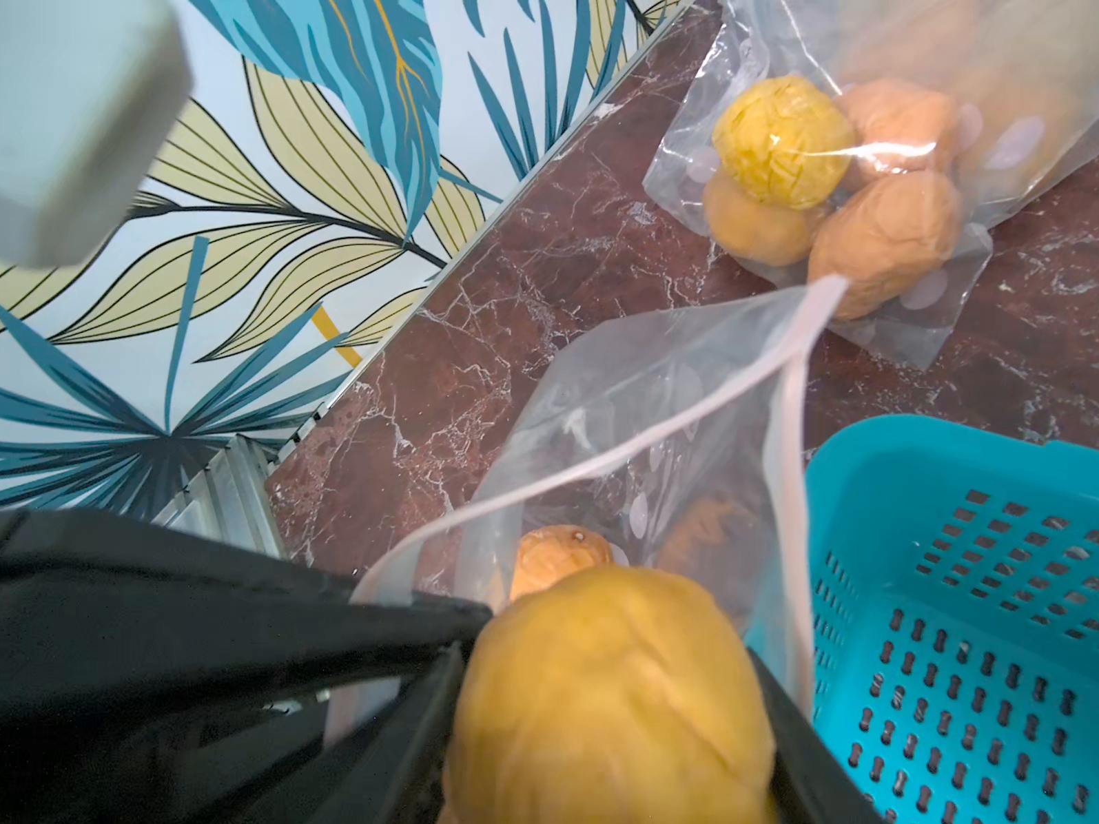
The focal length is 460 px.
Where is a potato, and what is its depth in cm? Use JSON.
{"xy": [608, 744], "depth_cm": 6.4}
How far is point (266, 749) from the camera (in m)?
0.091
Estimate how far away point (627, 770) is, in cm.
6.2
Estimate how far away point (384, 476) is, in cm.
39.9
